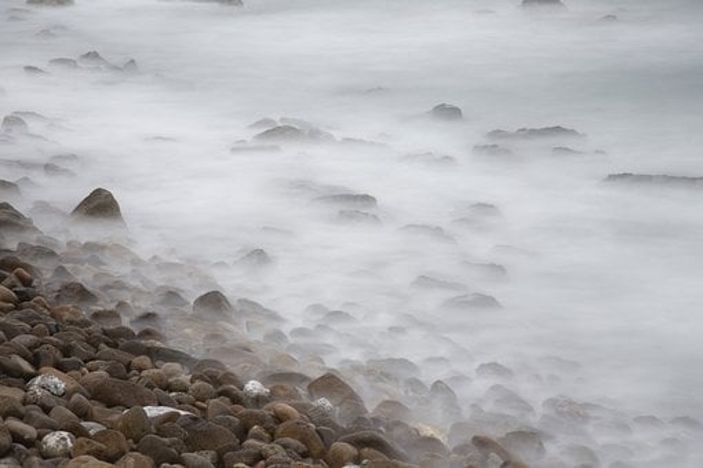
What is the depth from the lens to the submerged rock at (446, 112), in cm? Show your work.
Edges: (430, 110), (463, 117)
Physical span across the view ~ 31.5 cm
Span in pixels = sqrt((463 - 430)**2 + (117 - 110)**2) = 34 px
Focal length ~ 1890 px
Depth = focal length * physical span / span in pixels = 1890 * 31.5 / 34 = 1751.0 cm
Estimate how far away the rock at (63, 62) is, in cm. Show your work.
Edges: (48, 62), (78, 65)
Physical span across the view ~ 31.9 cm
Span in pixels = sqrt((78 - 48)**2 + (65 - 62)**2) = 30 px
Depth = focal length * physical span / span in pixels = 1890 * 31.9 / 30 = 2009.7 cm
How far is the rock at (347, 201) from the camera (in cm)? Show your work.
Edges: (317, 199), (377, 202)
Physical span across the view ~ 38.2 cm
Span in pixels = sqrt((377 - 317)**2 + (202 - 199)**2) = 60 px
Depth = focal length * physical span / span in pixels = 1890 * 38.2 / 60 = 1203.3 cm
